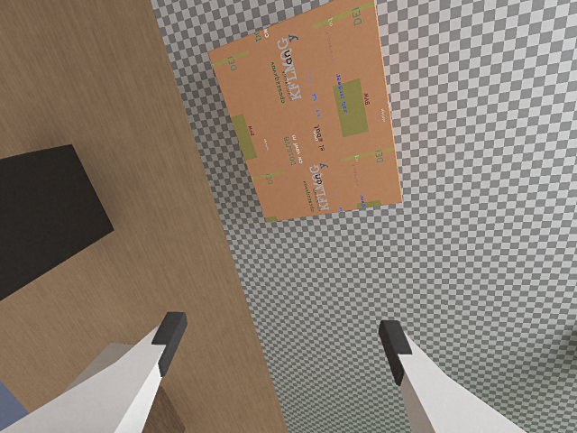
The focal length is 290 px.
The up/down offset of the box located at [313, 111] from the tool axis, in the gripper's own frame, is 6.4 centimetres up.
To be level with the surface at [527, 302], the gripper must still advance 20.1 centimetres.
To center on the box located at [313, 111], the arm must translate right.
The lateral shift required before the jaws line up with the surface at [435, 311] is 20.7 centimetres to the right.
Relative to the end effector, the surface at [527, 302] falls on the right.
